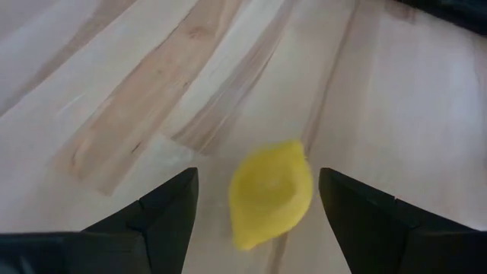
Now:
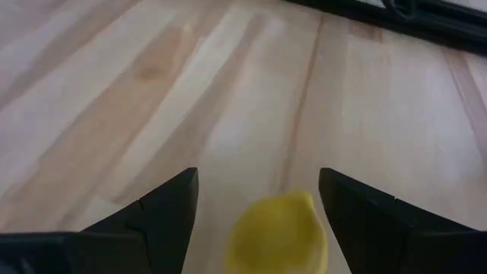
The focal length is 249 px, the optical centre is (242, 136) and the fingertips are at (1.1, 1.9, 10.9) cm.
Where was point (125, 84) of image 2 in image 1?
[177, 39]
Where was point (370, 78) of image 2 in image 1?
[397, 59]
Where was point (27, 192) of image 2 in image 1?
[96, 130]
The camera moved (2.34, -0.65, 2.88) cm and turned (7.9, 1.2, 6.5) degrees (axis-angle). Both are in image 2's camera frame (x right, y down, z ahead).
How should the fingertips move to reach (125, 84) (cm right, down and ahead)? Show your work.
Match in image 1: (177, 39)
Lens distortion: small
Corrected for the turn = (177, 39) rotated by (-7.9, -1.2, -6.5) degrees = (166, 84)
Parallax in x = 166 - 125 = 41 px
Pixels from centre = 166 - 242 = -76 px
Depth = (focal length × move right - pixels from centre × move ahead) / parallax = (249 × 2.34 - (-76) × 2.88) / 41 = (582.66 - (-218.88)) / 41 = 801.54 / 41 = 19.5 cm
Right of the camera = (x - centre x) × depth / focal length = (125 - 242) × 19.5 / 249 = -9.2 cm
Down from the camera = (y - centre y) × depth / focal length = (84 - 136) × 19.5 / 249 = -4.1 cm
From the fingertips = (right, down, depth) - fingertips = (-9.2, -4.1, 19.5) - (1.1, 1.9, 10.9) = (-10.3, -6.0, 8.6) cm
Between the fingers? no
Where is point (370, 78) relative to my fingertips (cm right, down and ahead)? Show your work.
Match in image 1: (397, 59)
Lens distortion: small
Corrected for the turn = (397, 59) rotated by (-7.9, -1.2, -6.5) degrees = (377, 80)
Parallax in x = 377 - 370 = 7 px, too small to triangulate
Depth ≈ 23.9 cm
Right of the camera = (x - centre x) × depth / focal length = (370 - 242) × 23.9 / 249 = 12.3 cm
Down from the camera = (y - centre y) × depth / focal length = (78 - 136) × 23.9 / 249 = -5.6 cm
From the fingertips = (right, down, depth) - fingertips = (12.3, -5.6, 23.9) - (1.1, 1.9, 10.9) = (11.2, -7.5, 13.0) cm
Between the fingers? no
